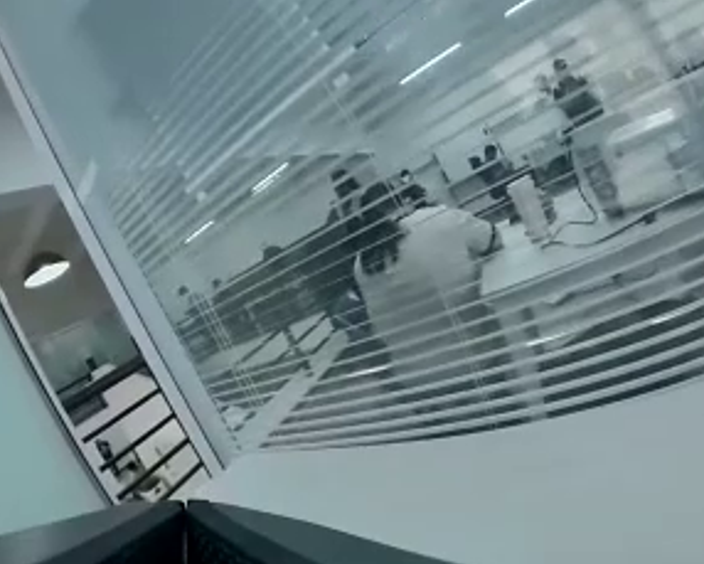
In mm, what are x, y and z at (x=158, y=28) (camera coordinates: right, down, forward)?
(-259, -408, 474)

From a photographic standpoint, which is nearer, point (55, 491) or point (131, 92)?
point (131, 92)

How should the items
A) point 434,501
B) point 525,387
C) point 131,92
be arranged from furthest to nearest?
point 131,92
point 525,387
point 434,501

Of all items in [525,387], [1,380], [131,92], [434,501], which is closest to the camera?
[434,501]

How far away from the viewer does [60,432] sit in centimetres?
107.5

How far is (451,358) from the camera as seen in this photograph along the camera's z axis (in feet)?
1.59

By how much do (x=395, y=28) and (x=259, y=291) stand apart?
0.39 m

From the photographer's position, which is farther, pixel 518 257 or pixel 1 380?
pixel 1 380

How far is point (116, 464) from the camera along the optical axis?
1.53m

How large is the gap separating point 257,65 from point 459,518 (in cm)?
57.5

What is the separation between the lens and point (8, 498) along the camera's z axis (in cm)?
80.9

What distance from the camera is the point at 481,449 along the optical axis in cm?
44.7

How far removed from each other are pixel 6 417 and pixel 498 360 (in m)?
1.54

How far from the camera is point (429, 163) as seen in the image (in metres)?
0.44

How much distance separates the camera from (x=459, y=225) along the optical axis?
445 mm

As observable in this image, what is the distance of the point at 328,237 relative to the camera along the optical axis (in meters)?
0.51

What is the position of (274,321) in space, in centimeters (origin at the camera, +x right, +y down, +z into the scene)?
(-11.8, 6.1, 57.6)

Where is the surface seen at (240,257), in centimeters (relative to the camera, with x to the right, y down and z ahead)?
(-16.9, -4.1, 56.3)

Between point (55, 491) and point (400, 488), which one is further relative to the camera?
point (55, 491)

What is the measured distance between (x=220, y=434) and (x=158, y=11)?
77.5 centimetres

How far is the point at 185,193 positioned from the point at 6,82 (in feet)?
2.04

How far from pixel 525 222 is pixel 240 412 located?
0.55 metres

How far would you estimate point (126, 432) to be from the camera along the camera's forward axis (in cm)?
165.3
